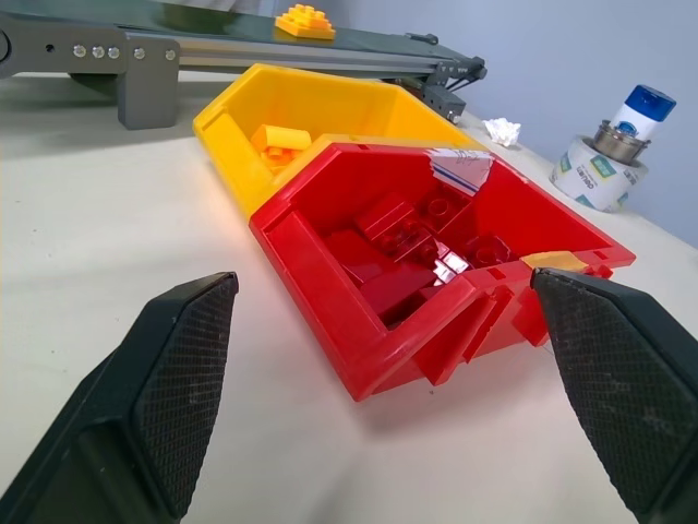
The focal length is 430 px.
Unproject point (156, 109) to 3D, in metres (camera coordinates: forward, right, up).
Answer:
(0.333, -0.146, 0.117)

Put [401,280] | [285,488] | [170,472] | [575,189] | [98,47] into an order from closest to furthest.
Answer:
[170,472]
[285,488]
[401,280]
[98,47]
[575,189]

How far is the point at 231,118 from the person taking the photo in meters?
0.292

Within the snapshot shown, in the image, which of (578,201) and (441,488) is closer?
(441,488)

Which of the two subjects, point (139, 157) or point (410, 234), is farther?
point (139, 157)

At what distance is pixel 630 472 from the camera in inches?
2.72

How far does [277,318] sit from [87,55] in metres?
0.214

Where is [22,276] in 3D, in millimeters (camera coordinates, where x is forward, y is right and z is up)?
(196, -148, -8)

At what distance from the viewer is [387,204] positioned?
0.848 feet

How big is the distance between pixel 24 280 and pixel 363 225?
170mm

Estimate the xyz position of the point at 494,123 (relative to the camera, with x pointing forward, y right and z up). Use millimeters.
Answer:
(614, 214, 195)

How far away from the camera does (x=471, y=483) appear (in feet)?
0.596

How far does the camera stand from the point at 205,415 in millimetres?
80

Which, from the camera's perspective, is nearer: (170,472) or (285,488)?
(170,472)

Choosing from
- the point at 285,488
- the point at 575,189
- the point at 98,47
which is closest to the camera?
the point at 285,488

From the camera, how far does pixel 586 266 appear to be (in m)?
0.210

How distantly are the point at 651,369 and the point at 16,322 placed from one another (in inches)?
8.44

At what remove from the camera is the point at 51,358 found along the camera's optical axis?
0.170 metres

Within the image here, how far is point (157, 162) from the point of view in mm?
306

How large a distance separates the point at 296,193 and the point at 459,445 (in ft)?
0.480

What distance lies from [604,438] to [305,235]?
0.522ft

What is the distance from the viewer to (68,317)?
187mm

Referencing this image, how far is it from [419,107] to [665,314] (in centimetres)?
31.0
